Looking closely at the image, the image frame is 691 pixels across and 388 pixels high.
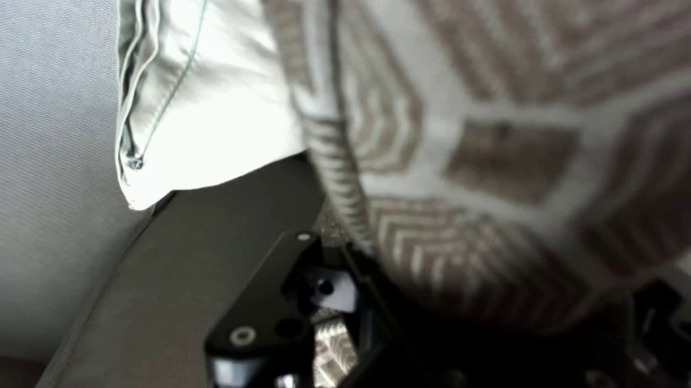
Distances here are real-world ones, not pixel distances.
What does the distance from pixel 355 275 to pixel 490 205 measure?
0.052 meters

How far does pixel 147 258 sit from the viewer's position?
1.123ft

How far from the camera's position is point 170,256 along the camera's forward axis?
33.6 cm

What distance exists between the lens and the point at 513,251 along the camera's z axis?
0.070m

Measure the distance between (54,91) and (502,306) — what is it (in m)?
0.341

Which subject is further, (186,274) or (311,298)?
(186,274)

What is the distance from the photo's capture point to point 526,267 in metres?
0.071

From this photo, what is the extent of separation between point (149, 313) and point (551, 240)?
313 millimetres

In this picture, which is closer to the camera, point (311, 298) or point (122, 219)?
point (311, 298)

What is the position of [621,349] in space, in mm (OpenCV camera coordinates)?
(52, 30, 76)

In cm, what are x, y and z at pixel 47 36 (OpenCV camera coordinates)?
(-20.5, -10.9, 27.0)

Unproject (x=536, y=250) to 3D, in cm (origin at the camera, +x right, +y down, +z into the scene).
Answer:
(3.2, 0.9, 6.7)

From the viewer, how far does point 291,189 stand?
39.3cm

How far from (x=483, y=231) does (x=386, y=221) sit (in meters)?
0.020

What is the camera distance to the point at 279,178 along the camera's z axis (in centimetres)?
40.1

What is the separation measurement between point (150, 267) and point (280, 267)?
27.2 cm

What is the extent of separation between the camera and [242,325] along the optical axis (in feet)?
0.292

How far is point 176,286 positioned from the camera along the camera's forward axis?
0.314m

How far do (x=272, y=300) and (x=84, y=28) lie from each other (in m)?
0.279

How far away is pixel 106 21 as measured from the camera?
0.902ft

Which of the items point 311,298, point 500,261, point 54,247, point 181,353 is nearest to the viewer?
point 500,261

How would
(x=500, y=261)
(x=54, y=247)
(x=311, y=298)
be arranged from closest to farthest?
(x=500, y=261) → (x=311, y=298) → (x=54, y=247)

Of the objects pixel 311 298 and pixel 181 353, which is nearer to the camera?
pixel 311 298
